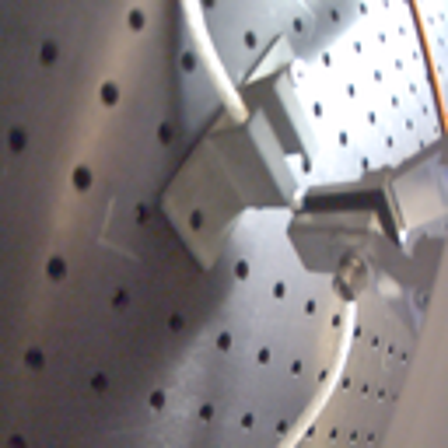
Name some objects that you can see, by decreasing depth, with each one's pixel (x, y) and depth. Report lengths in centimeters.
metal bracket: [232, 169]; 14.5 cm
white cable: [225, 89]; 13.0 cm

